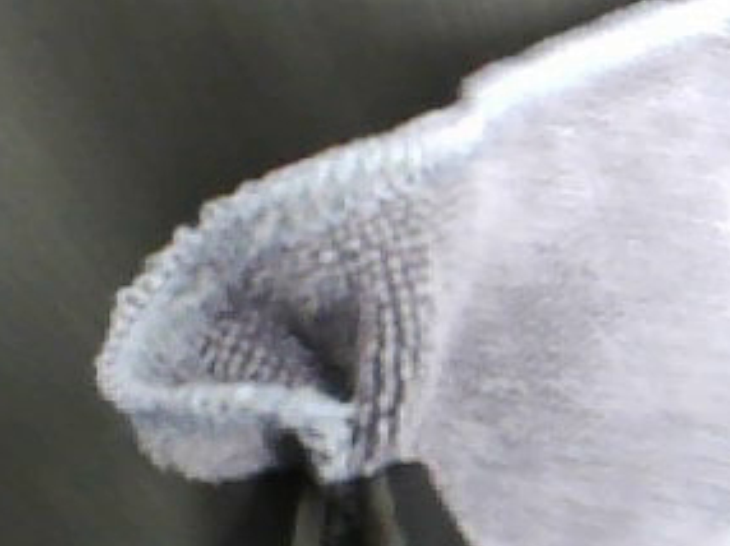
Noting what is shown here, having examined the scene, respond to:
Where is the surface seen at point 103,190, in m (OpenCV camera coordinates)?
(-0.040, -0.013, 0.191)

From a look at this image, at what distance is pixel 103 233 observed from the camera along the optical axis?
0.191 meters

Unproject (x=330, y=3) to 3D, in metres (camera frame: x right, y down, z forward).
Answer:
(-0.005, -0.043, 0.198)

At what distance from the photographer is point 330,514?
10.8cm

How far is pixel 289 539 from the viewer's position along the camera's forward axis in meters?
0.100

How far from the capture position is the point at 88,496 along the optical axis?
19.1 centimetres

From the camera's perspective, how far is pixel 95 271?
0.191 metres

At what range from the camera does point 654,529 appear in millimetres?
197

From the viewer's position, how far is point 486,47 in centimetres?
20.2

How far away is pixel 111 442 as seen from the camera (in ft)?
0.628

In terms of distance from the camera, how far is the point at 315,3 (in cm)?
19.8

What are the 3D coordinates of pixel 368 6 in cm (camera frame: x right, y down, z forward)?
(0.1, -4.3, 19.9)
